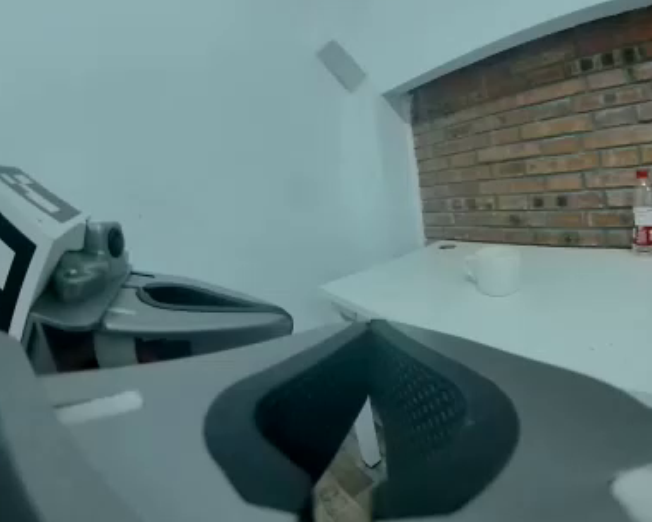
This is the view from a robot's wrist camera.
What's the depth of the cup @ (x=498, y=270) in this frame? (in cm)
46.4 centimeters.
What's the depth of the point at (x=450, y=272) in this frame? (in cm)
67.6 centimeters.
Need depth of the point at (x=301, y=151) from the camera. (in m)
0.944 meters.
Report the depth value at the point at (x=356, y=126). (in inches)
40.0 inches.
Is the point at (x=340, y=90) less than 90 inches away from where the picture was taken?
Yes.
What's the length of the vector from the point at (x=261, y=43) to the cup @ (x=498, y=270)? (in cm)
112.2 centimeters.
